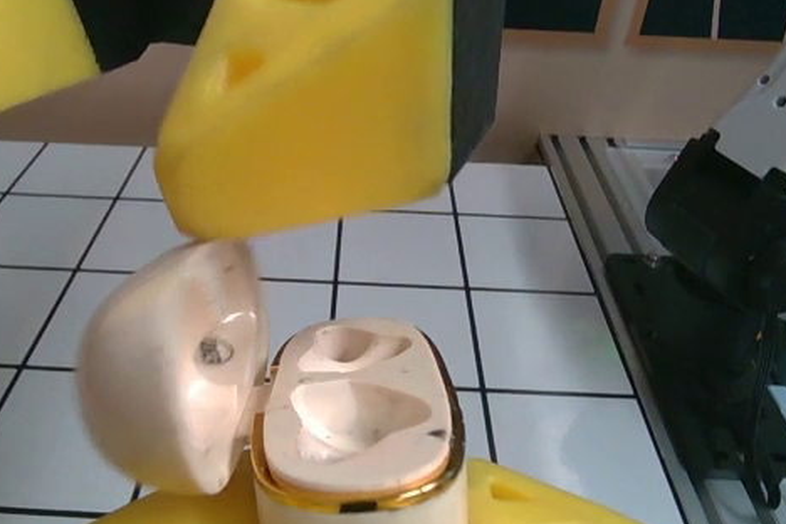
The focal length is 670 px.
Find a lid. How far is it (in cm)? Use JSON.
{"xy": [173, 351], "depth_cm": 6.3}
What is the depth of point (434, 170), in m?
0.088
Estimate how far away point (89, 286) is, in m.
0.496
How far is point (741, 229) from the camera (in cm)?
35.3
